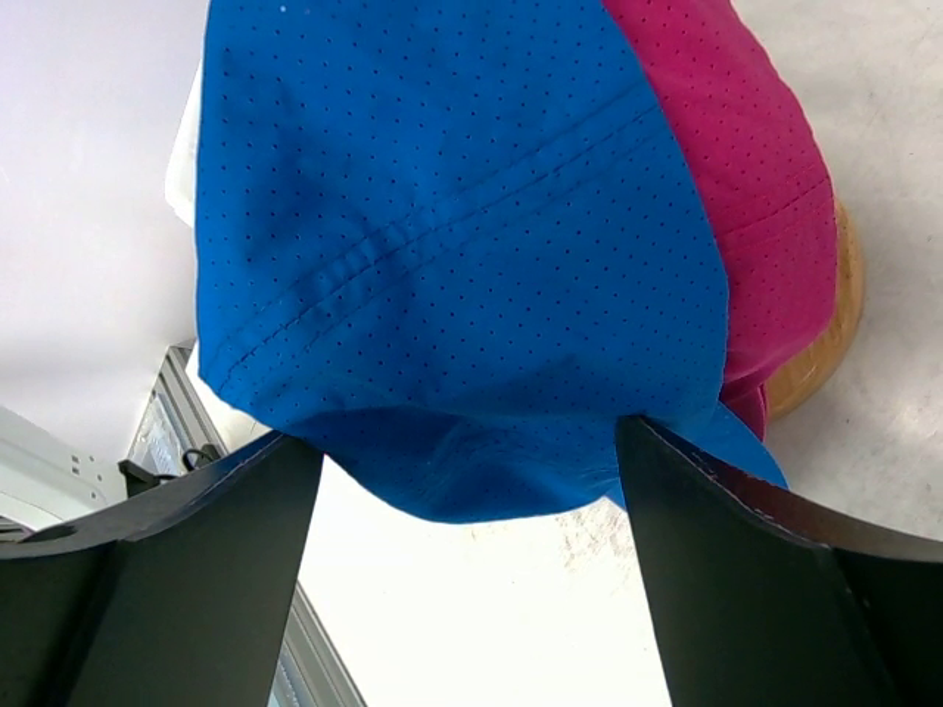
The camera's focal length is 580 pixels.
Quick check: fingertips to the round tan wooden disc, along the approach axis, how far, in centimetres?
7.4 cm.
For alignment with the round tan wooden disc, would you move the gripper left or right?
Right.
